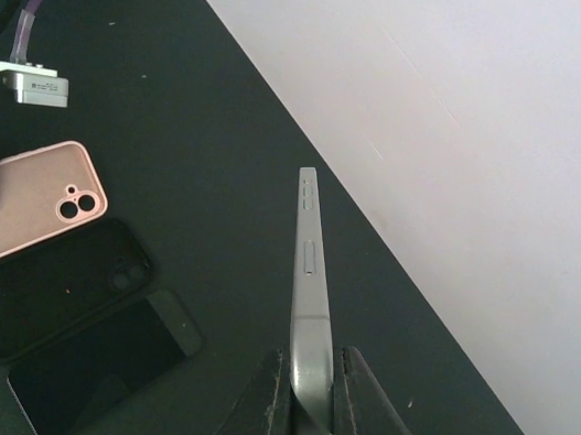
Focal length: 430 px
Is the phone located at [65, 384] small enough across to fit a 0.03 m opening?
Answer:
nope
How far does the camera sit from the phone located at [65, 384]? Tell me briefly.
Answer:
The estimated depth of the phone located at [65, 384] from the camera is 0.337 m.
